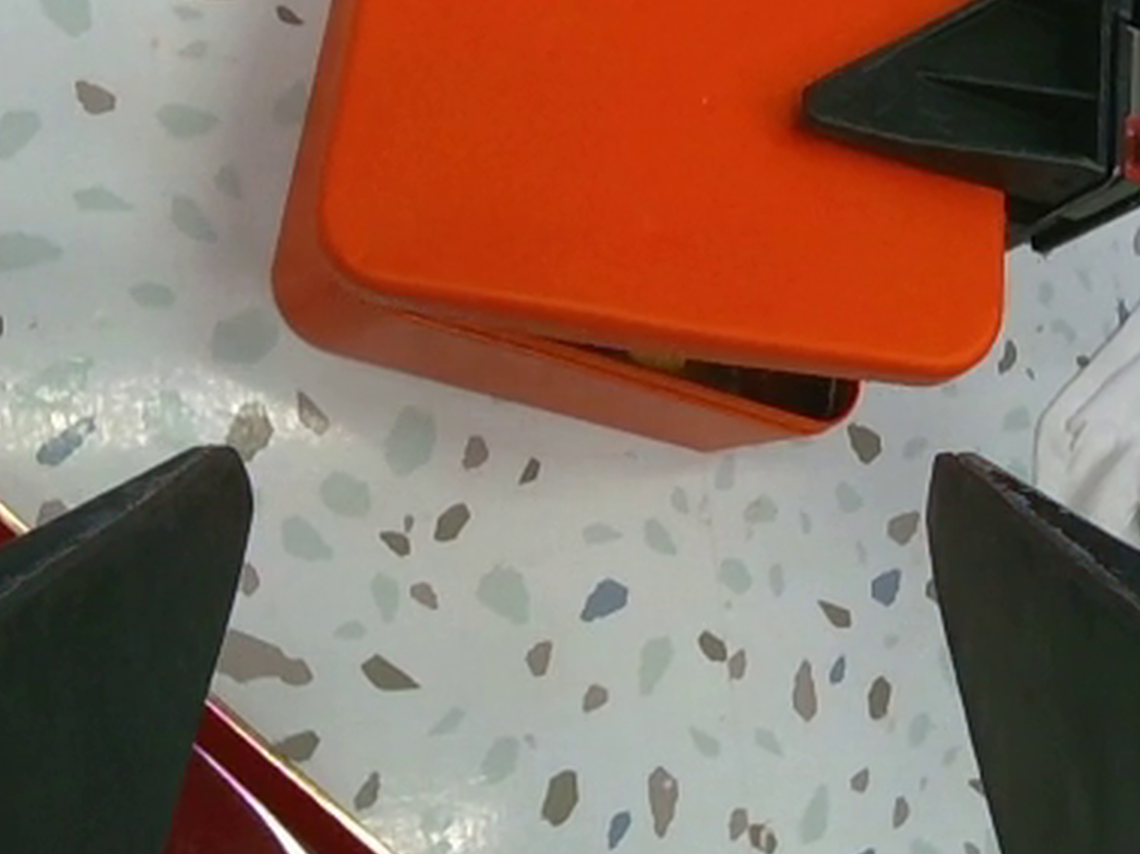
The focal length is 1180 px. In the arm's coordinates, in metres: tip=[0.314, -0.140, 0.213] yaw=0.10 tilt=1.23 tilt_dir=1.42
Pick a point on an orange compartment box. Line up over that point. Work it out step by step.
Orange compartment box: pixel (565, 203)
Going straight down, the gripper lands at: (158, 566)
Gap right in the image ≈ 0.065 m
Gap up in the image ≈ 0.088 m
Image right, in the arm's axes = (cos(yaw), sin(yaw)) = (cos(0.10), sin(0.10)) = (0.995, 0.100)
Image up, in the arm's axes = (-sin(yaw), cos(yaw)) = (-0.100, 0.995)
Move = gap right · image right + gap up · image up = 0.065 · (0.995, 0.100) + 0.088 · (-0.100, 0.995) = (0.056, 0.094) m
New position = tip + move = (0.314, -0.140) + (0.056, 0.094) = (0.370, -0.046) m
Length of the move = √(0.056² + 0.094²) = 0.109 m
Lined up to begin with (within 0.02 m)? 0.109 ≥ 0.02, so no
